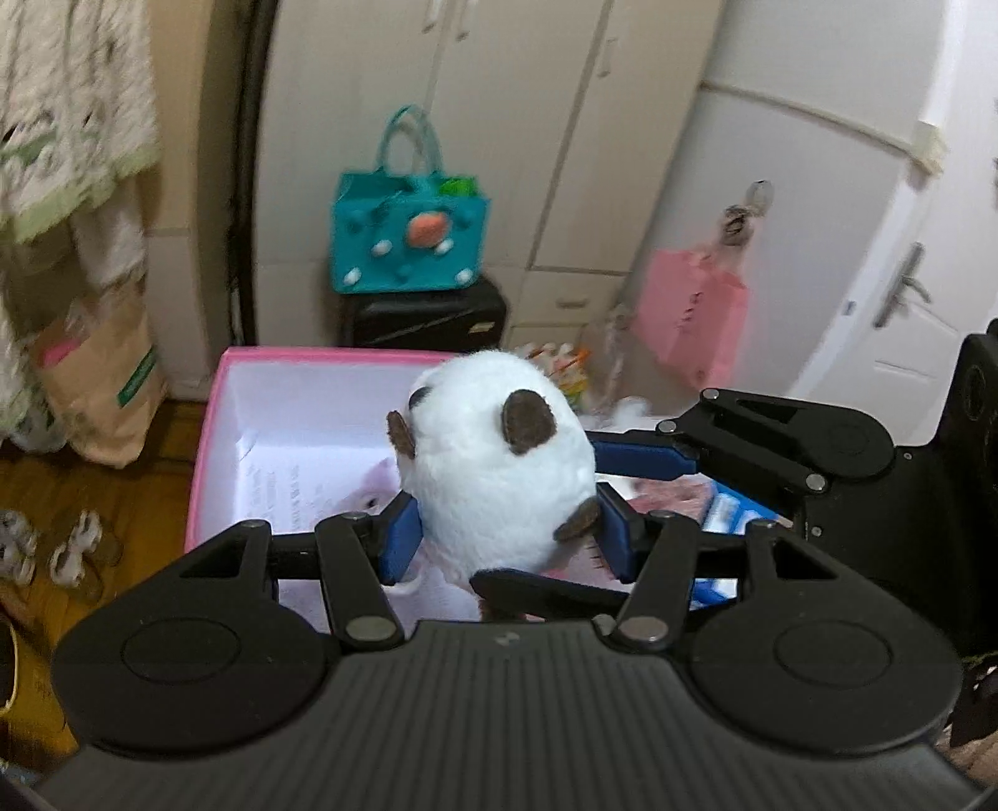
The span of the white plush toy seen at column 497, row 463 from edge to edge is 6 cm.
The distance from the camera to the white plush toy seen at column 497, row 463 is 13 cm.
